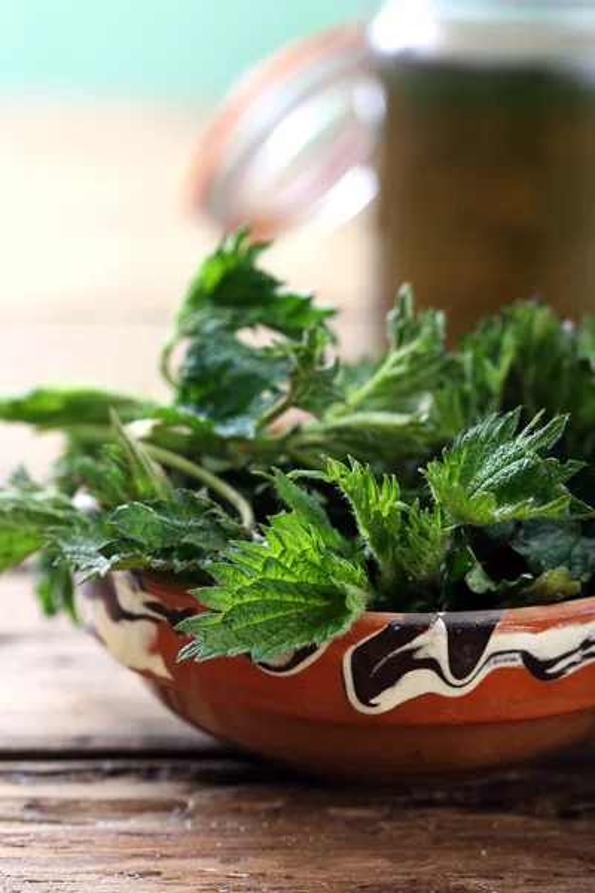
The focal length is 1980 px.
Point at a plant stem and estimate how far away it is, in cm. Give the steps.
Pixel: (204, 479)
Edges: (145, 444), (255, 520)
Apparent span = sqrt((255 - 145)**2 + (520 - 444)**2) = 134 px
True span ~ 3.4 cm
Depth = focal length * true span / apparent span = 1980 * 3.4 / 134 = 50.2 cm
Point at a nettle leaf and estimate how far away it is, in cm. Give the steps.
Pixel: (277, 597)
Edges: (185, 631), (359, 567)
Apparent span = sqrt((359 - 185)**2 + (631 - 567)**2) = 185 px
True span ~ 4.3 cm
Depth = focal length * true span / apparent span = 1980 * 4.3 / 185 = 46.0 cm
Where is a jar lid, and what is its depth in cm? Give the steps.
Pixel: (293, 139)
Edges: (220, 225), (366, 43)
Apparent span = sqrt((366 - 220)**2 + (225 - 43)**2) = 233 px
True span ~ 10.6 cm
Depth = focal length * true span / apparent span = 1980 * 10.6 / 233 = 90.1 cm
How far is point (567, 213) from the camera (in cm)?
78.9
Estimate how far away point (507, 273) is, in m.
0.801
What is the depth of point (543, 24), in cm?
76.6
